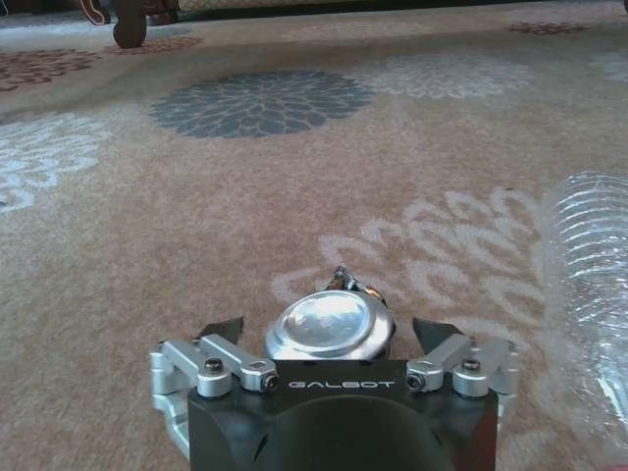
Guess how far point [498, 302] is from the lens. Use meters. Somewhere near 0.251 m.
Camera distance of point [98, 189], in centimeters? Estimated at 41.2 cm.
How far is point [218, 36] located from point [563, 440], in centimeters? Around 134.4 cm.
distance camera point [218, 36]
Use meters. It's about 1.223 m away.
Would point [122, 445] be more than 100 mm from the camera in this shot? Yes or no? Yes.
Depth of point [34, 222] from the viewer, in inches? 14.4 in or so.
